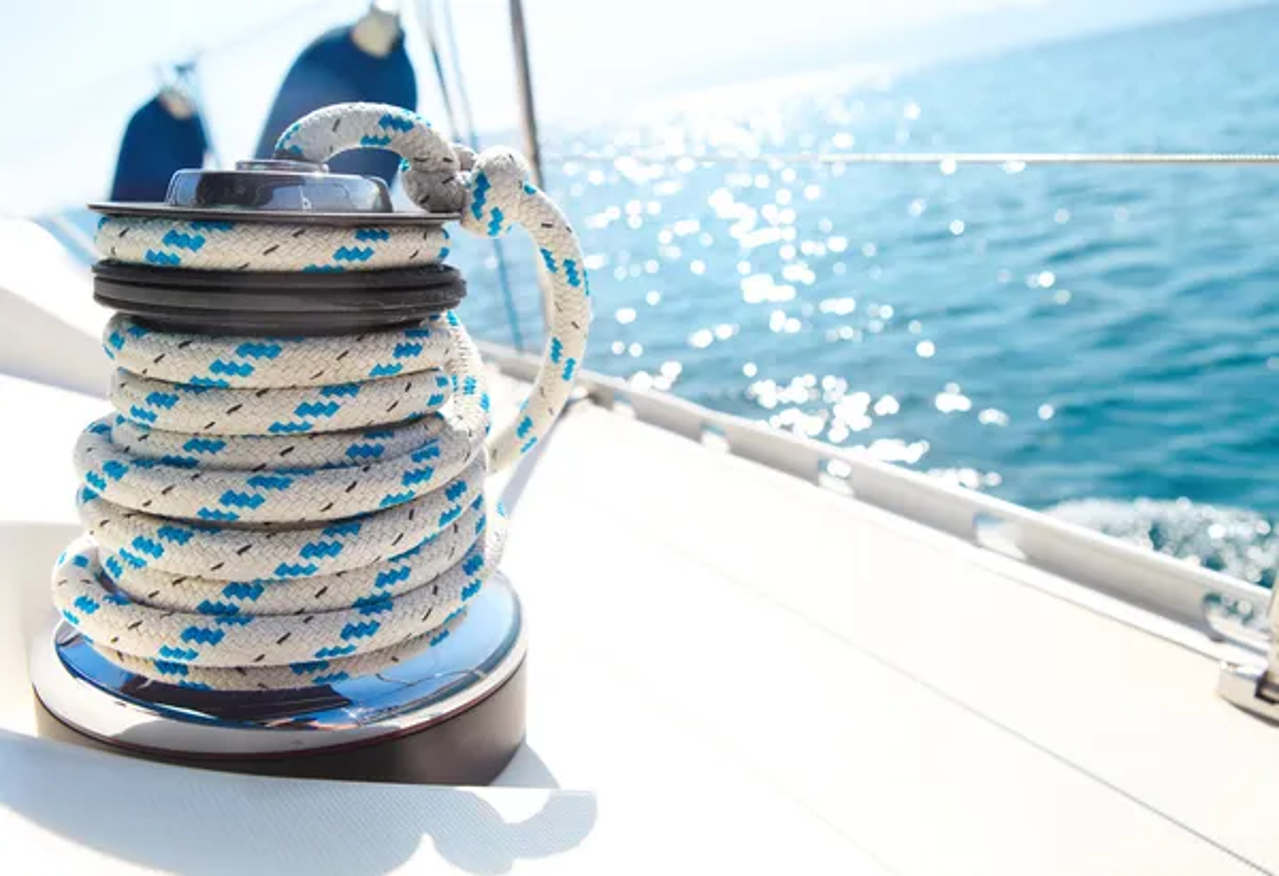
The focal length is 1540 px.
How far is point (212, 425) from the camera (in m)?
0.454
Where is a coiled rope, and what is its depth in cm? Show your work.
Position in the image: (305, 442)
Edges: (148, 676), (506, 152)
Apparent size = √((506 - 148)² + (676 - 152)²) = 635 px
Physical size ≈ 19.2 cm
Distance from the camera = focal length × physical size / apparent size = 1540 × 19.2 / 635 = 46.6 cm
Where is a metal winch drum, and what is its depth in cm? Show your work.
Position in the image: (320, 303)
Edges: (295, 770), (308, 118)
Apparent size = √((308 - 295)² + (770 - 118)²) = 652 px
Physical size ≈ 19.6 cm
Distance from the camera = focal length × physical size / apparent size = 1540 × 19.6 / 652 = 46.3 cm
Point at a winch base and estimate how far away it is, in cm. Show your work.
Position in the image: (312, 723)
Edges: (39, 715), (521, 706)
Apparent size = √((521 - 39)² + (715 - 706)²) = 482 px
Physical size ≈ 14.8 cm
Distance from the camera = focal length × physical size / apparent size = 1540 × 14.8 / 482 = 47.3 cm
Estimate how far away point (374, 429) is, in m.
0.477
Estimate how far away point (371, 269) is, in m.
0.455
